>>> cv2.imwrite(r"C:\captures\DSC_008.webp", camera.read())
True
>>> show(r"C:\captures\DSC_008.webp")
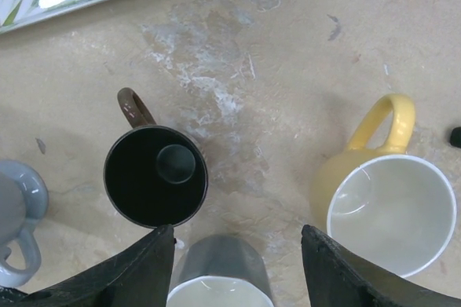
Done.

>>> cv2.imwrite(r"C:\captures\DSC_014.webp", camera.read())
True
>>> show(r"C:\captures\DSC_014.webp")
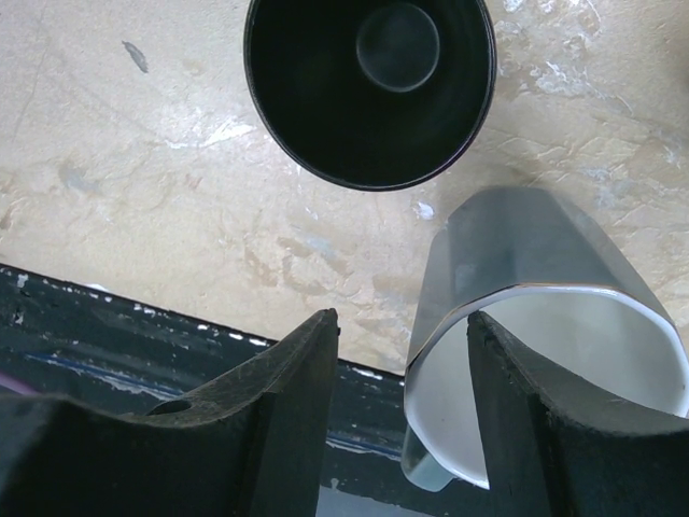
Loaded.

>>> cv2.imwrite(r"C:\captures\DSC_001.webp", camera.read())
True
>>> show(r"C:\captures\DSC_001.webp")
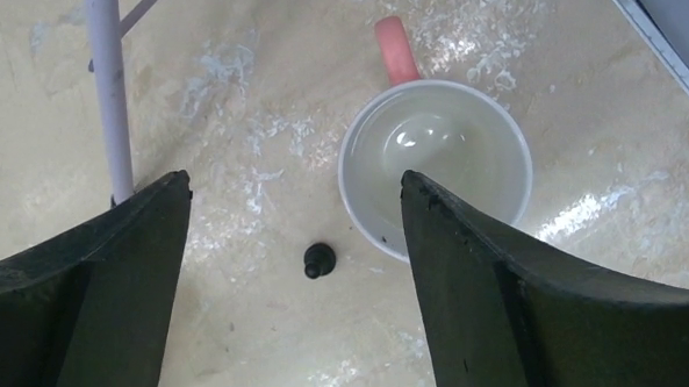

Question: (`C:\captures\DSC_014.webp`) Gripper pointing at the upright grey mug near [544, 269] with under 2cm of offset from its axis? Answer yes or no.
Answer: No.

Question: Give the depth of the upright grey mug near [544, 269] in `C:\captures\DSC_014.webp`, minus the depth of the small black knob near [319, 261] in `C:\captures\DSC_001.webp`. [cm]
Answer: -19.7cm.

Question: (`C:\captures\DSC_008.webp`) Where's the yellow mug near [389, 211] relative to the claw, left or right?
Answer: Right.

